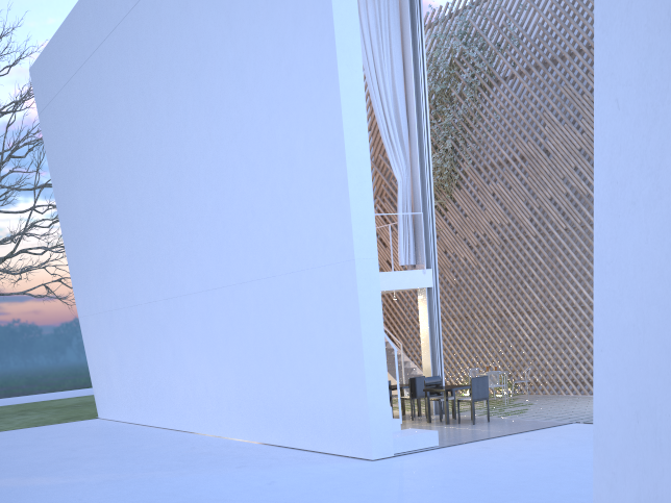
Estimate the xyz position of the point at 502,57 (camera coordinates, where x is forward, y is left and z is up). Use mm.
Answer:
(10790, -1784, 1864)

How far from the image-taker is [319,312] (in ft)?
23.0

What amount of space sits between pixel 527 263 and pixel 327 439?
168 inches

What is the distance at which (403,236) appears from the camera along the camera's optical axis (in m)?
9.21

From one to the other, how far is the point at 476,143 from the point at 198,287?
12.6 ft

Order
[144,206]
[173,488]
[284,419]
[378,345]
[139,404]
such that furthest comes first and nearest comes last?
[139,404], [144,206], [284,419], [378,345], [173,488]

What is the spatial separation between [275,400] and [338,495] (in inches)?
104

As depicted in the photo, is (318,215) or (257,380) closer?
(318,215)

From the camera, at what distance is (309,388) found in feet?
23.7

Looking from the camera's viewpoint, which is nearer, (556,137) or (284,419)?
(284,419)

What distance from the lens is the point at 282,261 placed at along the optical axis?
749 centimetres

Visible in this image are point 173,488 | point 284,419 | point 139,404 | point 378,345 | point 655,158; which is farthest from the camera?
point 139,404

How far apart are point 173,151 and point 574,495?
19.2 feet

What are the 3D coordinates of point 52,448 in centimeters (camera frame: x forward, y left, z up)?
(954, 310, -198)

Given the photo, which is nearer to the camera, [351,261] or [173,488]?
[173,488]

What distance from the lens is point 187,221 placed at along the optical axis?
916cm

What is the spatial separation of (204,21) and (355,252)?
273 cm

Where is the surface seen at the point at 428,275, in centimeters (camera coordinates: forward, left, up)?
(914, -91, -21)

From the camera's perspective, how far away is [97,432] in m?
10.8

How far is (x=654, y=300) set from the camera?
1744 mm

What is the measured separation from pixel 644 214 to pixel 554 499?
3058 mm

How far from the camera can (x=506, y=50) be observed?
35.2ft

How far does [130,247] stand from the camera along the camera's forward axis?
35.1 feet
